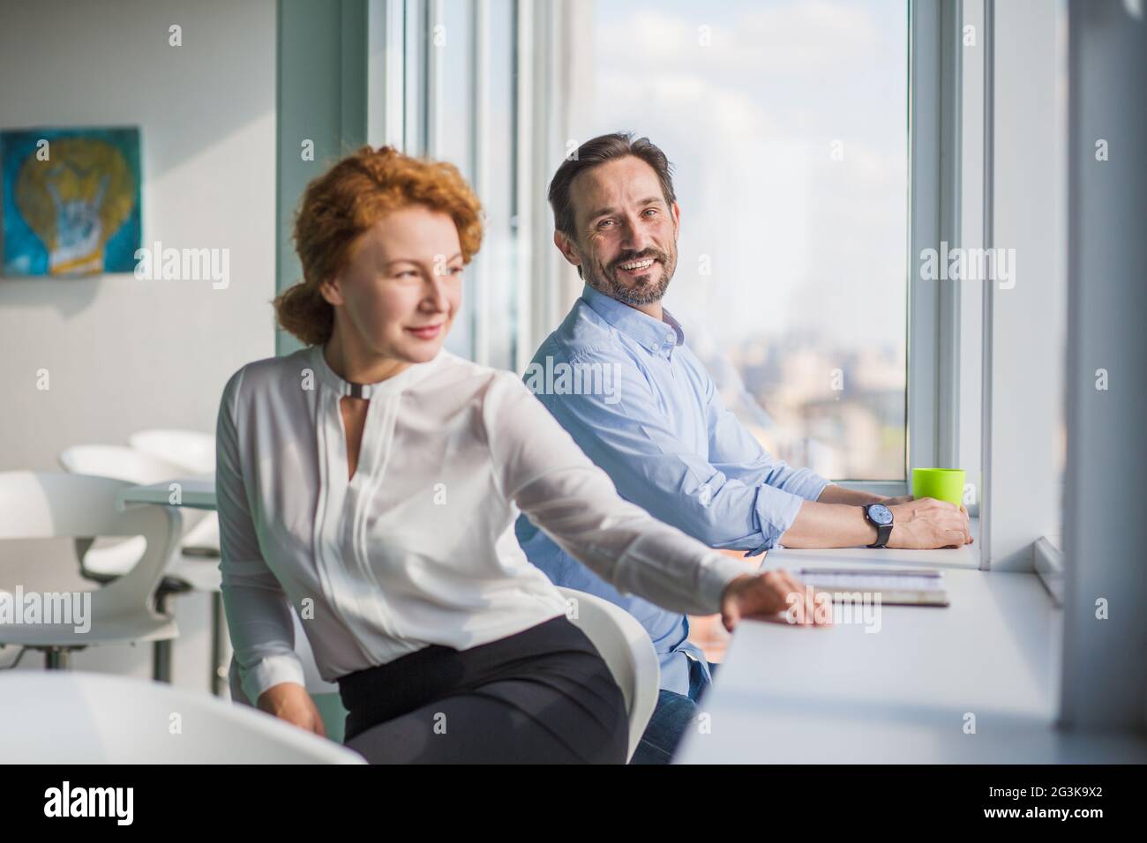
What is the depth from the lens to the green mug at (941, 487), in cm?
184.7
